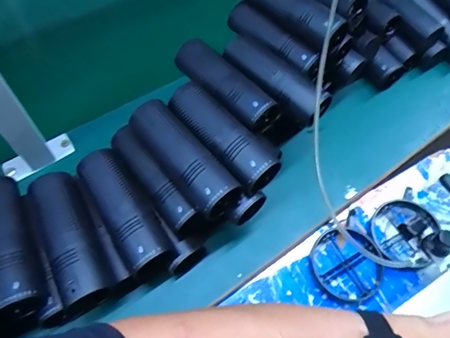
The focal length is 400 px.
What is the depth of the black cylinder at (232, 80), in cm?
54.2
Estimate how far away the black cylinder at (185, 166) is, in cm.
48.2
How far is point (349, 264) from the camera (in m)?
0.543
